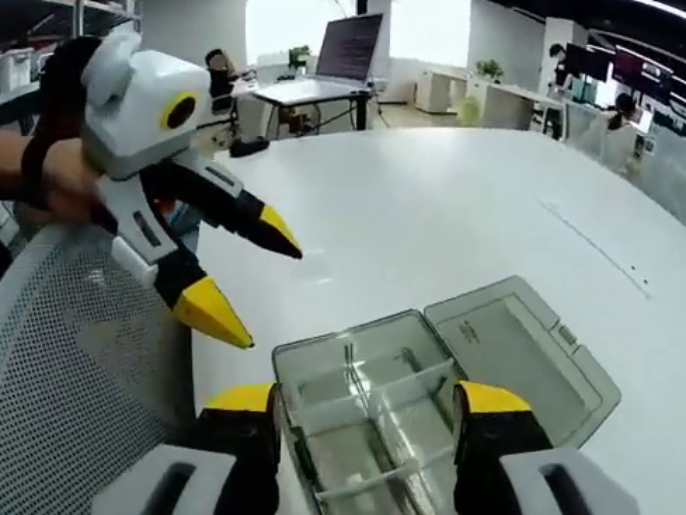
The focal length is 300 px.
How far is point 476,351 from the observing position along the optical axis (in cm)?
20.6

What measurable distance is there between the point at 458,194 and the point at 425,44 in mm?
5010

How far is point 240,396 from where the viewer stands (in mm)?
92

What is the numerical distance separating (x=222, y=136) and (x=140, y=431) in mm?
4116

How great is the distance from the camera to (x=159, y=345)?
0.233m

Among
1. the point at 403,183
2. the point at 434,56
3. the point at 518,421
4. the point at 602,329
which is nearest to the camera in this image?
the point at 518,421

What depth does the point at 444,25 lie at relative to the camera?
3717mm

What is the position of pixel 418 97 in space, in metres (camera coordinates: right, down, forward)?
(1.213, -2.614, 4.229)

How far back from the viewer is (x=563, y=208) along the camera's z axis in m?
0.453

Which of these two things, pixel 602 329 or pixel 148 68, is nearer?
pixel 148 68

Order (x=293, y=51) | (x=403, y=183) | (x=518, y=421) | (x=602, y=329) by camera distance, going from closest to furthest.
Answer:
(x=518, y=421)
(x=602, y=329)
(x=403, y=183)
(x=293, y=51)

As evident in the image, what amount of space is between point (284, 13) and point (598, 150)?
4.253 metres

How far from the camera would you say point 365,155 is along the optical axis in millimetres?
618

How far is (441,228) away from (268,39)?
14.684ft

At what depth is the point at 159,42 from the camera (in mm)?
2856

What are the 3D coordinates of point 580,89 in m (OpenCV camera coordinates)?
(3.098, -2.234, 2.482)

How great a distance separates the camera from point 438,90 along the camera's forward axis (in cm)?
392.6

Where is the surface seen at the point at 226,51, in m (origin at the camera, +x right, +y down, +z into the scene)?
(-1.736, -2.981, 3.303)

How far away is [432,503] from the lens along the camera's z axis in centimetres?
14.2

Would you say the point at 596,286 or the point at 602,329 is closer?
the point at 602,329

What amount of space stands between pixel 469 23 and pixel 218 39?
13.873 feet

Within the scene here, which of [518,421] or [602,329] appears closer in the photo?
[518,421]

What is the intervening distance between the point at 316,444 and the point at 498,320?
0.590 ft
